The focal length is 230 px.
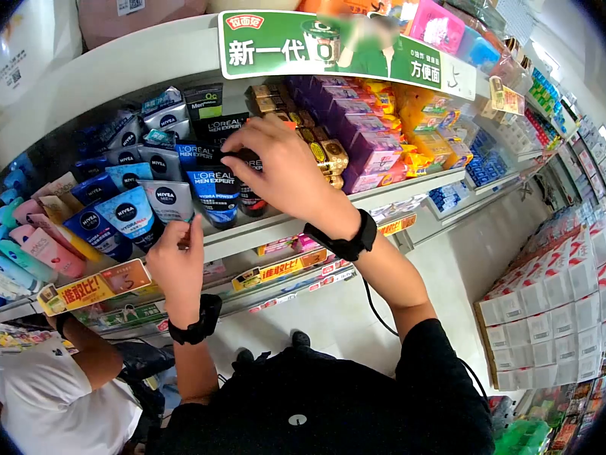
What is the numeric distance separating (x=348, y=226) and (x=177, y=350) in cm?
31.4

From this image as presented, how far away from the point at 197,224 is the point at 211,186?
0.054 metres

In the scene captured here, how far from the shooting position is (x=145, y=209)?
0.259m

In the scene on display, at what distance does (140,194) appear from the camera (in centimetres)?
23.6

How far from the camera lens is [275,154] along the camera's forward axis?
8.25 inches

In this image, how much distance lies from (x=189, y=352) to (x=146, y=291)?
1.132 feet

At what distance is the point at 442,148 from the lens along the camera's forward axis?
525mm

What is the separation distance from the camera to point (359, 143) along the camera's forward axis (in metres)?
0.361

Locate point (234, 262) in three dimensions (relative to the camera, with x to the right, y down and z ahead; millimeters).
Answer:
(-193, 99, 638)

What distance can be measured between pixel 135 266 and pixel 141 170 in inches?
6.02

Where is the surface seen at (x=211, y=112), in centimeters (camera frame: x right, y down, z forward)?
(-16.1, -20.3, 35.4)

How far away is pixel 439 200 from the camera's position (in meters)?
1.423

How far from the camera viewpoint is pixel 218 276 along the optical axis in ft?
1.991

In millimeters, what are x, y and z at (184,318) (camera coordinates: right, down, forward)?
(-159, 122, 267)

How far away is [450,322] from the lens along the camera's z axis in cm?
141.9

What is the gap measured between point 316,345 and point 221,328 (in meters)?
0.647

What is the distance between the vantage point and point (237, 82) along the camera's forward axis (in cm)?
52.9
